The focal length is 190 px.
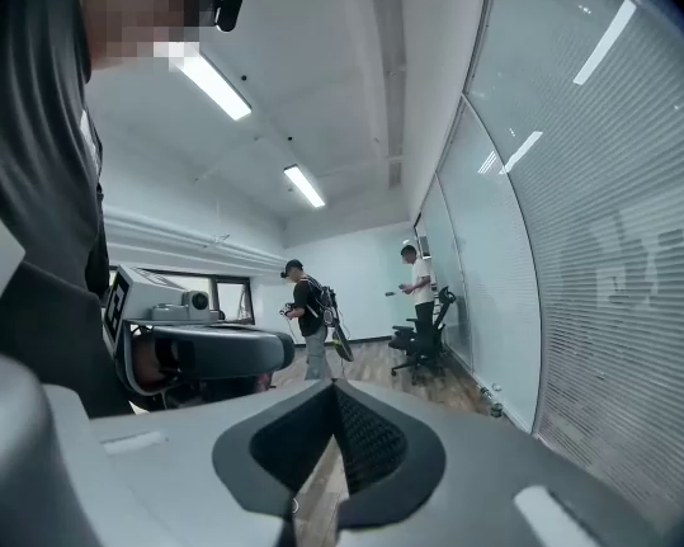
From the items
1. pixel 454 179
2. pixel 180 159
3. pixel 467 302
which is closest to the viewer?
pixel 454 179

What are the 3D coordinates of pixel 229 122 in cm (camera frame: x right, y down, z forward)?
(-151.5, -208.8, 202.2)

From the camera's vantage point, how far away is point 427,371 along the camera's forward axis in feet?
7.691

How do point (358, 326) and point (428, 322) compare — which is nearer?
point (428, 322)

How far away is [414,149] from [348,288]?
3.281m

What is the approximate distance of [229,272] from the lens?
12.166 feet

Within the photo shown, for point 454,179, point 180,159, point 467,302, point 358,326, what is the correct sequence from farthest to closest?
point 358,326, point 180,159, point 467,302, point 454,179

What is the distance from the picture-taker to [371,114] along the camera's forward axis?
241.8 cm

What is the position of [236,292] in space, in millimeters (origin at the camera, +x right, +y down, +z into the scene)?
(-2729, 467, 4559)

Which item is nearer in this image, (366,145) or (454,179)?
(454,179)

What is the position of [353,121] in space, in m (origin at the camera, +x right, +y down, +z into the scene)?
(0.177, -2.320, 2.512)

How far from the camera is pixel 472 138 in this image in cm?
115.8

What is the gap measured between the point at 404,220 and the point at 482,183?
345.6cm

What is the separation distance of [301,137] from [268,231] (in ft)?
8.613

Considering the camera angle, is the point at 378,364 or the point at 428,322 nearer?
the point at 428,322

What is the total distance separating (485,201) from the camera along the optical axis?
4.167ft

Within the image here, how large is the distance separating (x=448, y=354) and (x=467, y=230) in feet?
6.870

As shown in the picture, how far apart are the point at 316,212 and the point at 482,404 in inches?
206.96

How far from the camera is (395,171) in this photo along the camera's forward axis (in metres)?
4.041

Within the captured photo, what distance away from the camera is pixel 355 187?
447.3 cm

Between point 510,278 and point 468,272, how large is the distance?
2.466 ft

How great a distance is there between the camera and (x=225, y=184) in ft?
10.811

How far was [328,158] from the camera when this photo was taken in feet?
10.878
